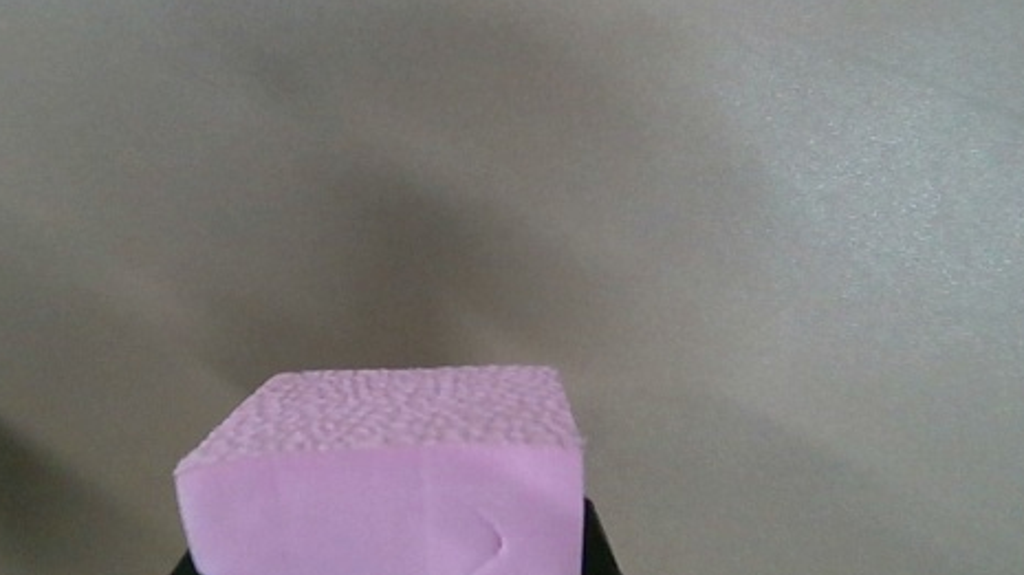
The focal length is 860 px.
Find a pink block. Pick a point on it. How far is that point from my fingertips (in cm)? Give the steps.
Where the fingertips would meet: pixel (407, 534), depth ≈ 16.4 cm
Pink block: pixel (382, 518), depth ≈ 12.1 cm
Forward = object depth − fingertip depth = 12.1 − 16.4 = -4.3 cm
Right of the fingertips ≈ -0.1 cm
Down from the fingertips ≈ -1.8 cm
Distance = √(forward² + right² + down²) = √((-4.3)² + (-0.1)² + (-1.8)²) = 4.7 cm
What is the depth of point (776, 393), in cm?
25.0
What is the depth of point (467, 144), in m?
0.256
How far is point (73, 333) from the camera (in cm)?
29.2
